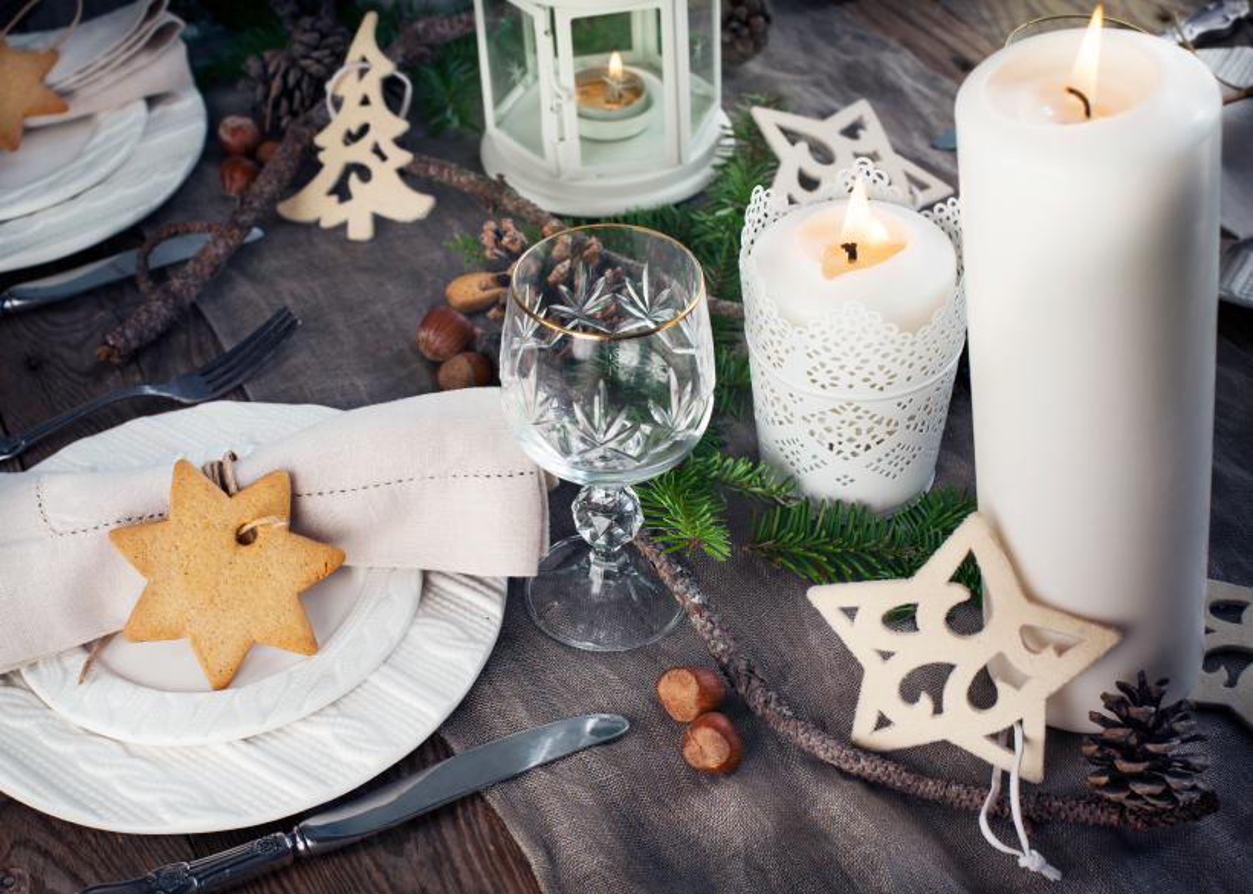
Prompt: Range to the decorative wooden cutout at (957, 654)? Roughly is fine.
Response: 47cm

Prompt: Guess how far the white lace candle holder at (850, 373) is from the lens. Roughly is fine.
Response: 52cm

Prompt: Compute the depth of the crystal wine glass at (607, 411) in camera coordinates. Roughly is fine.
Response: 51cm

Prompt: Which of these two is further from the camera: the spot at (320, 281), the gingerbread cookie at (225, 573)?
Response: The spot at (320, 281)

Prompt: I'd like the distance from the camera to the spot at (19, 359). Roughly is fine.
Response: 66cm

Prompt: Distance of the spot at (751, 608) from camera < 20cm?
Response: No

